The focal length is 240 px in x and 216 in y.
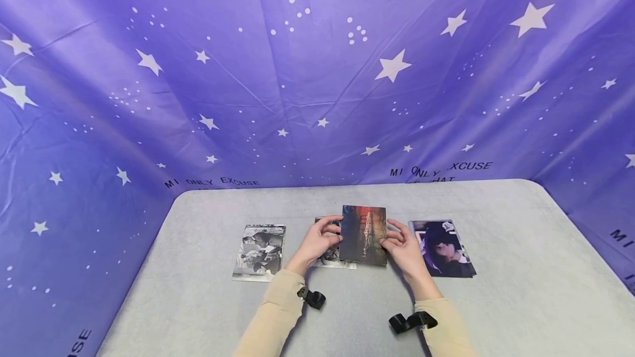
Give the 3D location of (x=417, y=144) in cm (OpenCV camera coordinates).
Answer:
(24.0, -9.1, 57.7)

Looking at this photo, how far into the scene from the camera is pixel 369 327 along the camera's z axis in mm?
442

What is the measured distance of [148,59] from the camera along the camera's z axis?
1.262ft

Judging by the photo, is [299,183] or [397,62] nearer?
[397,62]

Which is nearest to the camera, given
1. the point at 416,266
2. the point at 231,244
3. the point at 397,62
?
the point at 397,62

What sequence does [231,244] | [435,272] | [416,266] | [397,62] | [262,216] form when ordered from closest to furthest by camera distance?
[397,62], [416,266], [435,272], [231,244], [262,216]

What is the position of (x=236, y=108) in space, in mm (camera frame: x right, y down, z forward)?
(-143, -136, 413)

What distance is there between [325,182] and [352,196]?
0.285 feet

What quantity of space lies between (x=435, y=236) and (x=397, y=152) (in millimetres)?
236

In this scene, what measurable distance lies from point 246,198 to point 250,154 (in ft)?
0.676

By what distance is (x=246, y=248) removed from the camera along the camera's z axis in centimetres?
56.3

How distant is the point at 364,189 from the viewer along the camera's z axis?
0.667 metres

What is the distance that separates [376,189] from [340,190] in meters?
0.100

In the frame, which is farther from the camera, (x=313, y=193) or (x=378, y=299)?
(x=313, y=193)

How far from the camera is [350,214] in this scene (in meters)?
0.560

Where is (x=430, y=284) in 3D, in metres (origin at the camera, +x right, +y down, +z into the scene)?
(0.194, 0.202, 0.413)

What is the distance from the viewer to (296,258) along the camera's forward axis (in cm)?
44.5

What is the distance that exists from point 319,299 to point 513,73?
56.2 centimetres

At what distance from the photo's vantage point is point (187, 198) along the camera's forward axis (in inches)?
27.54

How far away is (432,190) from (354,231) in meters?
0.269

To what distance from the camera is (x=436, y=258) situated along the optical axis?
0.519 meters

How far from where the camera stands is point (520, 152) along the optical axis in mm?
574

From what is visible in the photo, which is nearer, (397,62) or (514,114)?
(397,62)
